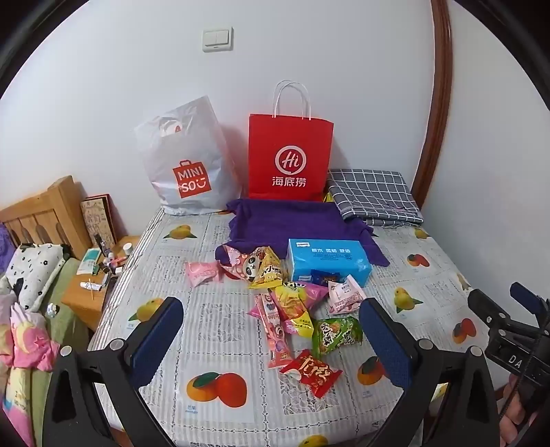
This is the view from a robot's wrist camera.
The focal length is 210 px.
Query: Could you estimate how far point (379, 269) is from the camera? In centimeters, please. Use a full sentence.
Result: Seen from the camera, point (379, 269) lies at a depth of 44.0 cm.
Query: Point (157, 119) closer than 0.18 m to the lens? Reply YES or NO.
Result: NO.
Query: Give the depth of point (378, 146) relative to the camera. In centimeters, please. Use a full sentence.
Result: From the lens, point (378, 146) is about 64.0 cm away.
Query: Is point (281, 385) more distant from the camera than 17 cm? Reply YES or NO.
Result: YES.
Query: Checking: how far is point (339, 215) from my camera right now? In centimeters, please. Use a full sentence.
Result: The estimated depth of point (339, 215) from the camera is 59.0 cm.
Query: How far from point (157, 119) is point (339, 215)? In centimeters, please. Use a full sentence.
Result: The straight-line distance between point (339, 215) and point (157, 119) is 55.3 cm.
